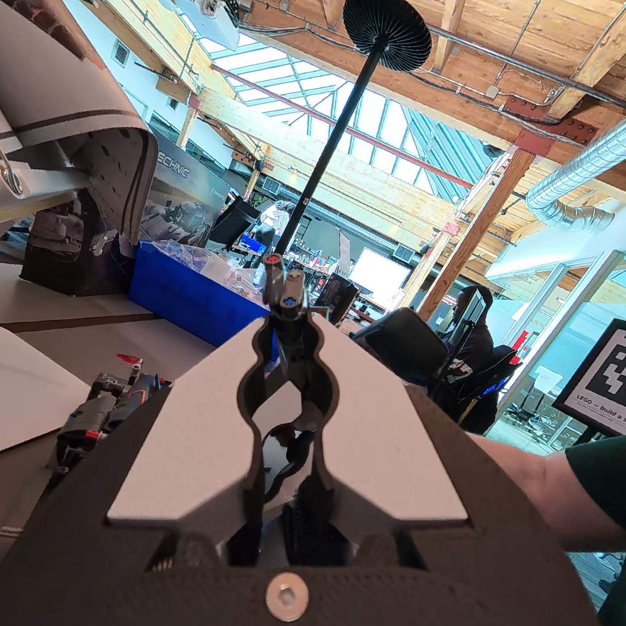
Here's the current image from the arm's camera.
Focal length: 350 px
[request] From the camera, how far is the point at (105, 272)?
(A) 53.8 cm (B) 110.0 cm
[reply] (A)
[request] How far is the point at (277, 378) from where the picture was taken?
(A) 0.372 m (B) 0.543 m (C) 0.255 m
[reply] (C)
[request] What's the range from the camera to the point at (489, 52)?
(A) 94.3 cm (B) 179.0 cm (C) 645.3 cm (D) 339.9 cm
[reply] (D)
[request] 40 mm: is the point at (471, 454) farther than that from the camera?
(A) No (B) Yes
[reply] (B)
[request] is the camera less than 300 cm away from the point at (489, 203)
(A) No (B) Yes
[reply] (A)
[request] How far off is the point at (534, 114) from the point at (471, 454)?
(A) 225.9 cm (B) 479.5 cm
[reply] (B)
